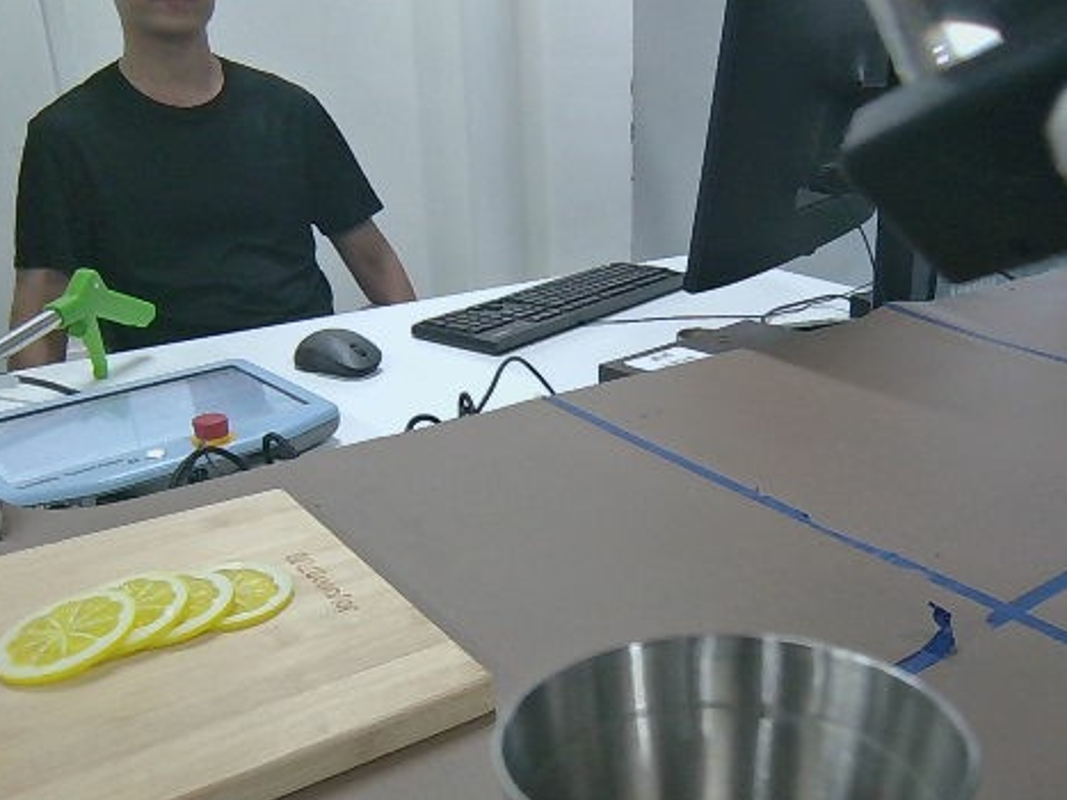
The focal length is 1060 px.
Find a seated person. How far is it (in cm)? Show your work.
Pixel: (183, 168)
Edge pixels: (21, 156), (355, 156)
Size in the image = 355 - 21 = 334 px
Actual size ≈ 49.4 cm
Distance = focal length * actual size / size in the image = 1060 * 49.4 / 334 = 156.8 cm
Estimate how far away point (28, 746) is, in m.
0.391
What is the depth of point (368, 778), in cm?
40.2
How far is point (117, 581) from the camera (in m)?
0.485
